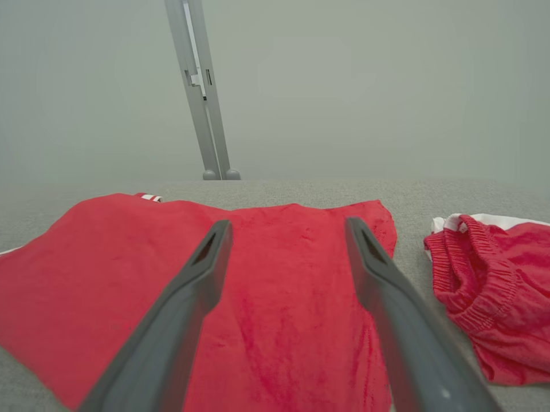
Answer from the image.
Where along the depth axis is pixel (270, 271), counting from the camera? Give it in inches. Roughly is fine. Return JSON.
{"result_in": 11}

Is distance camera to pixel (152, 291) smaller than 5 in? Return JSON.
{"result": false}

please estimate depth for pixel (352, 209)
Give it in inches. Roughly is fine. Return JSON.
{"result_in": 13}

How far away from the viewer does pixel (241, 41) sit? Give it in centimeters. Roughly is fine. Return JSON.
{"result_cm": 64}

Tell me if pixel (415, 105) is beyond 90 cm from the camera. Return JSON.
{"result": false}

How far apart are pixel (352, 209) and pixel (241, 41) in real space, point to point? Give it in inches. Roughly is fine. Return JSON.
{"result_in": 20}

